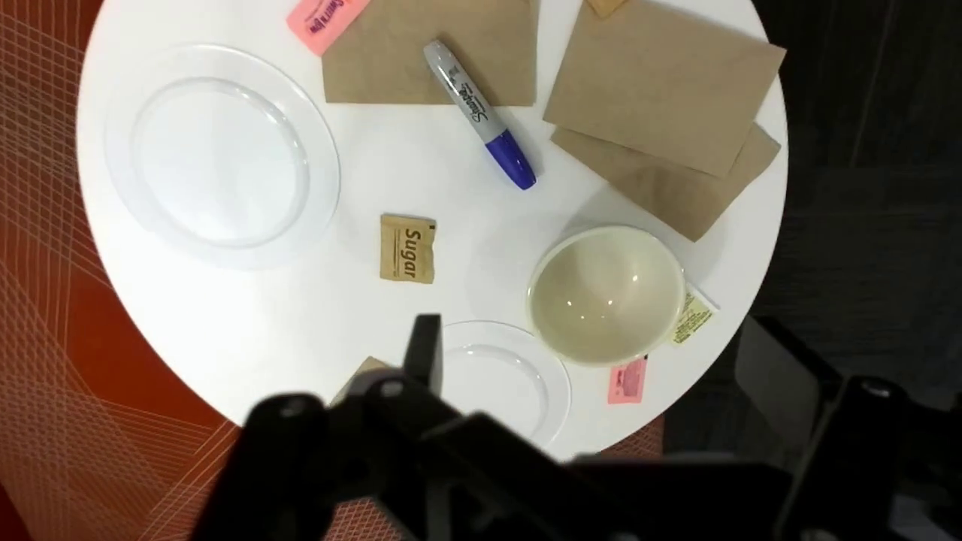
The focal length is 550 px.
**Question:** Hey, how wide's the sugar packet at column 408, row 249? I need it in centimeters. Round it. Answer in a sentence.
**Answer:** The width of the sugar packet at column 408, row 249 is 5 cm.

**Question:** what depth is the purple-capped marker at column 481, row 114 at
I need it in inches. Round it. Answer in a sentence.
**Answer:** The purple-capped marker at column 481, row 114 is at a depth of 17 in.

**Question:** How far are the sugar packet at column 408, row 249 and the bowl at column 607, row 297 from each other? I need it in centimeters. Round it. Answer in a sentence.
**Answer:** The estimated distance from the bowl at column 607, row 297 to the sugar packet at column 408, row 249 is 19 cm.

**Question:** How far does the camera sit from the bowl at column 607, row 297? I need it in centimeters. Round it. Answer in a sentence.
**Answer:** The bowl at column 607, row 297 is at a depth of 52 cm.

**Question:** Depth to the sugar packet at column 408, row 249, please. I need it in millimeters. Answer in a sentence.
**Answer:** The distance between the lens and the sugar packet at column 408, row 249 is 493 mm.

